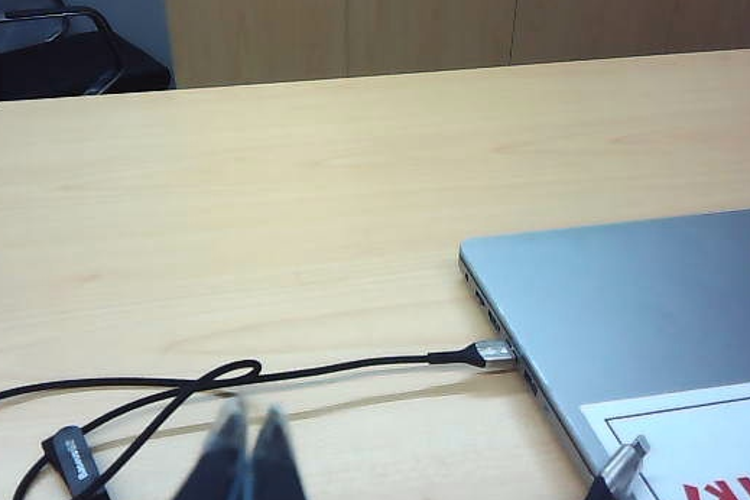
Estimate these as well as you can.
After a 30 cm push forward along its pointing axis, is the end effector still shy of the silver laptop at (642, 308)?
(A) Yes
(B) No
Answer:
B
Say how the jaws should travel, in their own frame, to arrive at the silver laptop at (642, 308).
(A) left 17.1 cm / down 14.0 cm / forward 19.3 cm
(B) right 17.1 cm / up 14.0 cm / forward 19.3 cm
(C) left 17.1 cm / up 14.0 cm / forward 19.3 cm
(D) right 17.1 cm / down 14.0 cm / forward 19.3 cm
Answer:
D
